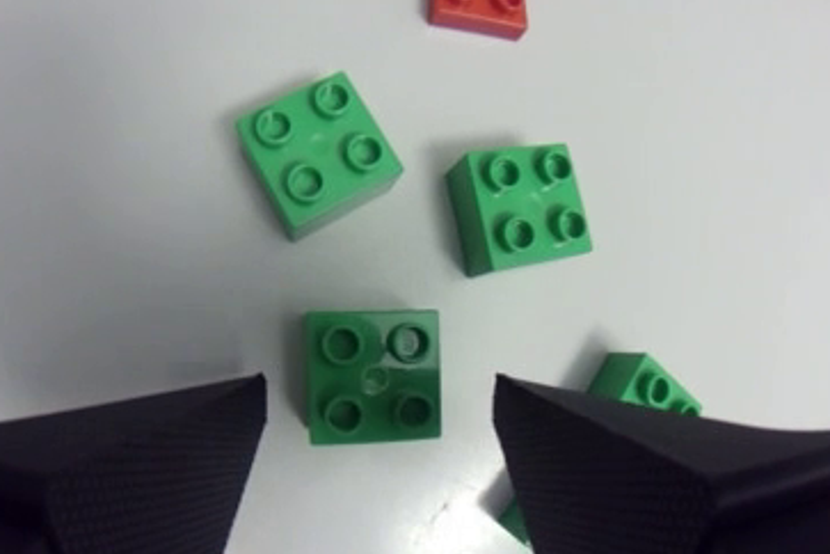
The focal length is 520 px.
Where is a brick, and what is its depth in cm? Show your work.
Pixel: (373, 358)
Opposite edges: (307, 377), (440, 377)
Span in pixels = 440 - 307 = 133 px
Physical span: about 3.1 cm
Distance from the camera = focal length * physical span / span in pixels = 520 * 3.1 / 133 = 12.1 cm
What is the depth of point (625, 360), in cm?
14.0
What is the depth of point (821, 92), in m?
0.202
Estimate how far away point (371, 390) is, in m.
0.117
